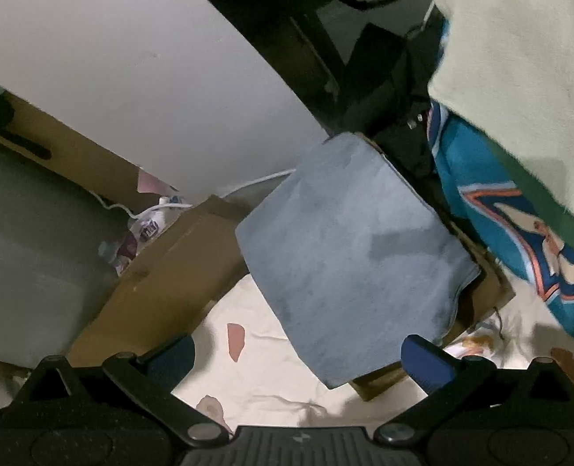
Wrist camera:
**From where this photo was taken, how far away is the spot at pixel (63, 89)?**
about 0.31 meters

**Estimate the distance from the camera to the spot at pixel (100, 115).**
about 0.36 meters

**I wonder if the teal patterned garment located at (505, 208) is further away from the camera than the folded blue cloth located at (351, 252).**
no

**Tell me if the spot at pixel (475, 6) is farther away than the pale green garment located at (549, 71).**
yes

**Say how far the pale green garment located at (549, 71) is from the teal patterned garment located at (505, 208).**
about 0.18 meters

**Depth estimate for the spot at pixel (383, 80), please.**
about 0.55 meters

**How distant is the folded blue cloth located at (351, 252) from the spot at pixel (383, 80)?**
about 0.35 meters

